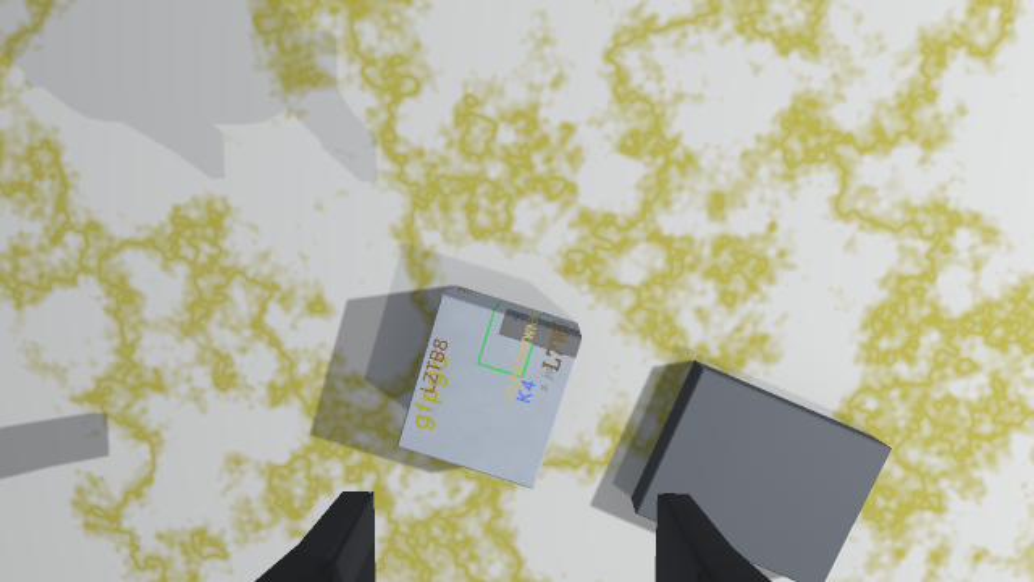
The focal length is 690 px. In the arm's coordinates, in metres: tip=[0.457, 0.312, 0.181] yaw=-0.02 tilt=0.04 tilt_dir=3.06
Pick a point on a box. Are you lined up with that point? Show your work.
Box: pixel (490, 385)
Spot straight below the gripper: (532, 374)
Gap right in the image: about -0.019 m
Gap up in the image: about -0.005 m
Image right, in the arm's axes = (cos(yaw), sin(yaw)) = (cos(-0.02), sin(-0.02)) = (1.000, -0.020)
Image up, in the arm's axes = (-sin(yaw), cos(yaw)) = (0.020, 1.000)
Move = gap right * image right + gap up * image up = -0.019 * (1.000, -0.020) + (-0.005) * (0.020, 1.000) = (-0.019, -0.005) m
New position = tip + move = (0.457, 0.312) + (-0.019, -0.005) = (0.438, 0.307) m
Distance to move = sqrt((-0.019)^2 + (-0.005)^2) = 0.01965 m
Lined up (within 0.02 m)? 0.01965 < 0.02, so yes
